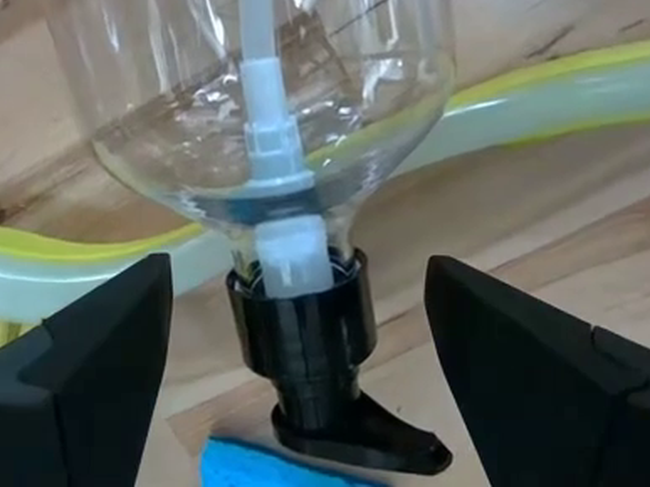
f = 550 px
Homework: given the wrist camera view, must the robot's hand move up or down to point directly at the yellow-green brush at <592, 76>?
up
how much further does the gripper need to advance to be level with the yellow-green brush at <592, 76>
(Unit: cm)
around 1.1cm
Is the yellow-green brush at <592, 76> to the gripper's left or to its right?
right
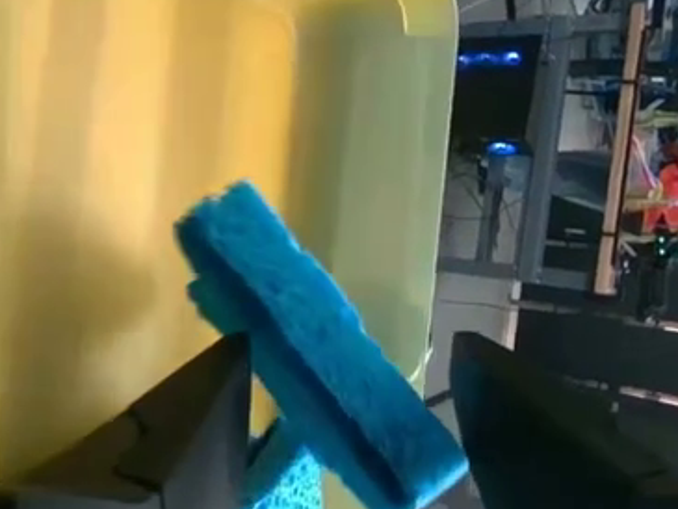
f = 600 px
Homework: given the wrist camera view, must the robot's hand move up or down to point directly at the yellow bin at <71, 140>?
up
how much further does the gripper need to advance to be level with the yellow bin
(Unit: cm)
around 6.4cm
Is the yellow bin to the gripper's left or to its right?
left
